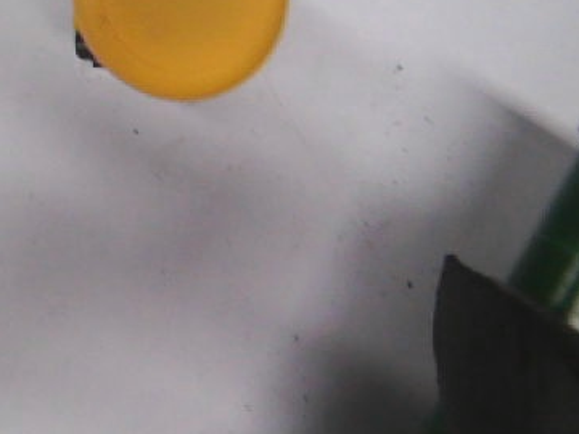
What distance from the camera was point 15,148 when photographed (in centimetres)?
20.4

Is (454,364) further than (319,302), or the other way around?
(319,302)

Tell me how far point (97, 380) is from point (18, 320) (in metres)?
0.03

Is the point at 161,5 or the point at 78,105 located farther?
the point at 78,105

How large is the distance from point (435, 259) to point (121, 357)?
3.70 inches

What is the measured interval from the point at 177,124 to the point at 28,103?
40 mm

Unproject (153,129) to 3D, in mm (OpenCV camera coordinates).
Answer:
(-37, -24, 211)

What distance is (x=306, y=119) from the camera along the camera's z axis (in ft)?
0.72

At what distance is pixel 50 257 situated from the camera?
212 millimetres

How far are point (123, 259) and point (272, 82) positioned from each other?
64 mm

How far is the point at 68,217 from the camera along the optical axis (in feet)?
0.69

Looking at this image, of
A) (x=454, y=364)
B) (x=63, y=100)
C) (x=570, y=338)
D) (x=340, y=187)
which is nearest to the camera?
(x=570, y=338)

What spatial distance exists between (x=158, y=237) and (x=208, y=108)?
1.51 inches

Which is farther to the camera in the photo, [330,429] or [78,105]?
[330,429]

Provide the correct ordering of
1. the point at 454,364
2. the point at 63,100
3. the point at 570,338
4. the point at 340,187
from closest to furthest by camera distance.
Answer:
1. the point at 570,338
2. the point at 454,364
3. the point at 63,100
4. the point at 340,187

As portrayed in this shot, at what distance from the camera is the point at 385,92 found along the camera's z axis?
8.80 inches

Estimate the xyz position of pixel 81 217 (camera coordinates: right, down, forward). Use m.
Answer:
(-0.057, 0.000, 0.212)

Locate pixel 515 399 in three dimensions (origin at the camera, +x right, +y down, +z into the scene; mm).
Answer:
(26, 21, 98)

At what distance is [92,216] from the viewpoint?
0.21m

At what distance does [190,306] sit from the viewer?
0.22m

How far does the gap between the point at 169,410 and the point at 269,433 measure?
3.0 cm

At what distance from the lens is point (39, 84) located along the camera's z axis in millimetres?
202

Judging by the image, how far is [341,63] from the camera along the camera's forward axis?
219 mm
